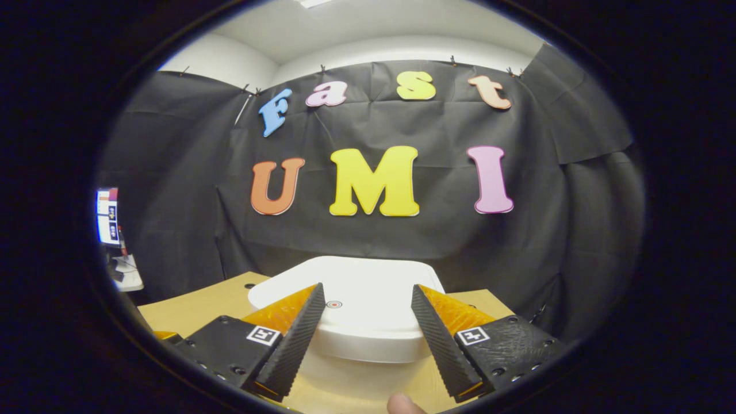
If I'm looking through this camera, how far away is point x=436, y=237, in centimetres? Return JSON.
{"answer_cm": 64.9}

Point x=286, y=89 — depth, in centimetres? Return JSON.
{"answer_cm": 81.4}

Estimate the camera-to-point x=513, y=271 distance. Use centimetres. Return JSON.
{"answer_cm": 56.5}

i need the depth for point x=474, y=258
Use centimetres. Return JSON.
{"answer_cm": 61.4}

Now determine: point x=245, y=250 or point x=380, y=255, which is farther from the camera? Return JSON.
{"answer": "point x=245, y=250"}

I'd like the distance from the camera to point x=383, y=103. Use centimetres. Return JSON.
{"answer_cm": 70.7}

